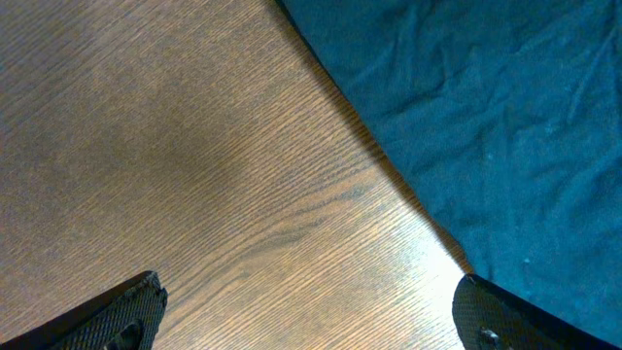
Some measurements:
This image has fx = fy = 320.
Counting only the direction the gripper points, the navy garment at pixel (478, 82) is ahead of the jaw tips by 0.120 m.
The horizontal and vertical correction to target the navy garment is 0.100 m to the right and 0.043 m up.
